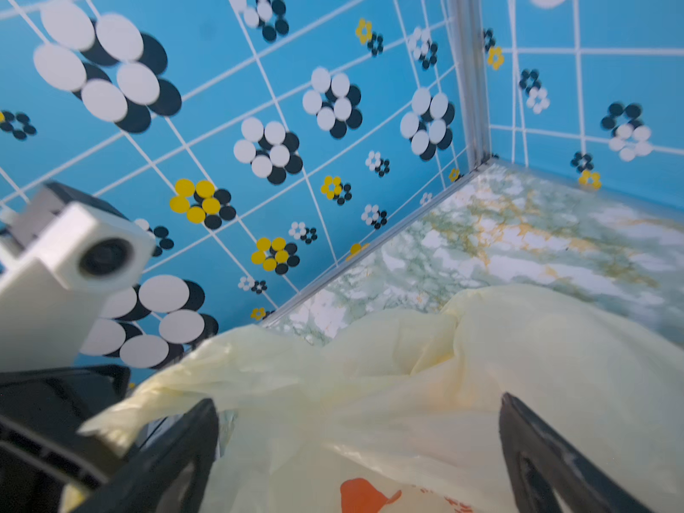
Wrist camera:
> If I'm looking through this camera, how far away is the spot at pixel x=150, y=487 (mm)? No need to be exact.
67
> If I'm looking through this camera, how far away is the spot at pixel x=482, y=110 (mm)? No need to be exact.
610
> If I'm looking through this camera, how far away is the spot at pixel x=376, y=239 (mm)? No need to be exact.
683
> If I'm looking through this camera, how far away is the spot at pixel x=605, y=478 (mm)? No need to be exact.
62
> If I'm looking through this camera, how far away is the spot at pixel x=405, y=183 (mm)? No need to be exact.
652
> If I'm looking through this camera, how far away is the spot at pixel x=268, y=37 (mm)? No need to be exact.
432
